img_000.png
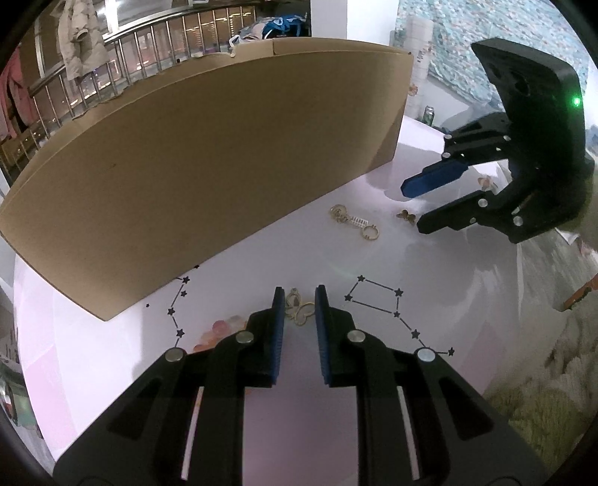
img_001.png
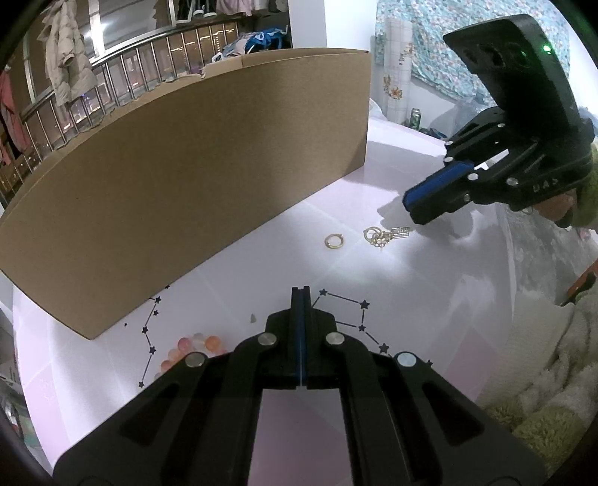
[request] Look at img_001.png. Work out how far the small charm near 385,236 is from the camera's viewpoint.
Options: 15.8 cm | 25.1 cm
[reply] 15.8 cm
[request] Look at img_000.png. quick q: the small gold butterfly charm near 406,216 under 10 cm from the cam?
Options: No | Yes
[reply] No
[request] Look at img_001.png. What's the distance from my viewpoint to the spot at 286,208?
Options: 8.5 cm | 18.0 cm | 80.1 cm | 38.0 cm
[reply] 18.0 cm
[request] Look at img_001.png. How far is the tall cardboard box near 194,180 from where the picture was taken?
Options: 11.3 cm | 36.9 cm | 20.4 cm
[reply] 11.3 cm
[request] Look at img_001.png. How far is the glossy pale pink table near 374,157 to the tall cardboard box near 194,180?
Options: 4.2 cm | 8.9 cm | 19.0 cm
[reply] 19.0 cm
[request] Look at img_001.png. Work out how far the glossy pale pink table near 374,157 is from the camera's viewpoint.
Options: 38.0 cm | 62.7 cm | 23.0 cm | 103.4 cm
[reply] 23.0 cm
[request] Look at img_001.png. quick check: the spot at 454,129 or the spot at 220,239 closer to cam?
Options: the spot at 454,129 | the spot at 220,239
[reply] the spot at 220,239
